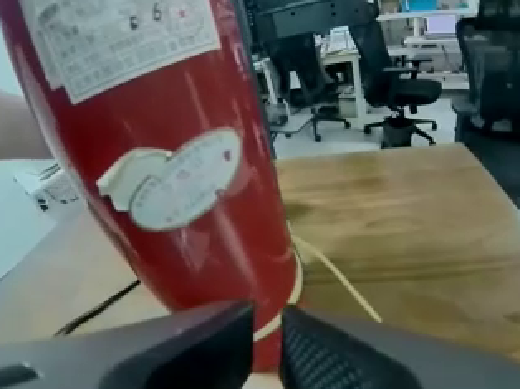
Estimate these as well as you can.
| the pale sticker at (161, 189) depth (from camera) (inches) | 4.1 |
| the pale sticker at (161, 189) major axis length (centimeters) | 6.0 |
